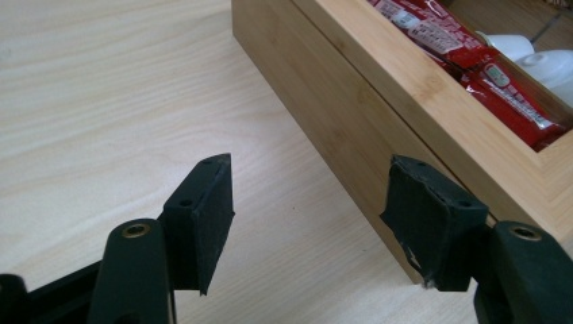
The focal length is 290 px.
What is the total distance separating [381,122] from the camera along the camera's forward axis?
0.435ft

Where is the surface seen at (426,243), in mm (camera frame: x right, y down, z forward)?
(37, 22, 77)

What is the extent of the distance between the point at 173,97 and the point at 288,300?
0.154m

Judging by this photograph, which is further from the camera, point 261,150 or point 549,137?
point 261,150

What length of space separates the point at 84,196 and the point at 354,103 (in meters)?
0.159

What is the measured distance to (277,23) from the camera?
177 millimetres

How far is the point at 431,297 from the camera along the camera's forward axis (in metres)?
0.158

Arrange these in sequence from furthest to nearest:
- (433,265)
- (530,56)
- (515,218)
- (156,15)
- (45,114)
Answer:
(156,15), (45,114), (530,56), (515,218), (433,265)

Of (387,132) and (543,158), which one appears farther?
(387,132)

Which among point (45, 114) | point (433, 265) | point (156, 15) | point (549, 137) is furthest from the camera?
point (156, 15)

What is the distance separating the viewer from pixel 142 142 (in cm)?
18.8

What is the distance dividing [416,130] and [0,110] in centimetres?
24.9

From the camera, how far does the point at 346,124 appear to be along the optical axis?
15.7 cm

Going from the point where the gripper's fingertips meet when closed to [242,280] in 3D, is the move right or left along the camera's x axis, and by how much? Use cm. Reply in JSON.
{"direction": "left", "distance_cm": 3.3}

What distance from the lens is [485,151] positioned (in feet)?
0.335

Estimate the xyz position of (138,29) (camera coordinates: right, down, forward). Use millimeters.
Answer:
(-122, -110, 241)

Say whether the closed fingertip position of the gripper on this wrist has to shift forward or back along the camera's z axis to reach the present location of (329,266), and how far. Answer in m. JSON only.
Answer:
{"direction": "forward", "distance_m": 0.048}

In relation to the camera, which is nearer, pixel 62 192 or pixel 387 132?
pixel 387 132

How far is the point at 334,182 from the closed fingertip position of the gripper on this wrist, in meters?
0.077

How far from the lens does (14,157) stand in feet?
0.571

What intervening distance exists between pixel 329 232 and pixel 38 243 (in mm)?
155

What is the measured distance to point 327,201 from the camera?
18.1 cm

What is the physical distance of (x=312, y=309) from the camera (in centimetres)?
15.0

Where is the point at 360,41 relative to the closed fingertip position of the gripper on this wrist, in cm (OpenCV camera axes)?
(2.2, -6.0, 1.2)

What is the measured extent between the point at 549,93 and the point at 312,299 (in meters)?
0.154

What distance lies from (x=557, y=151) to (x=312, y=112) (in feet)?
0.381

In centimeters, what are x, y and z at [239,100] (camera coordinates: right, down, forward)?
(-3.4, -4.5, 21.4)
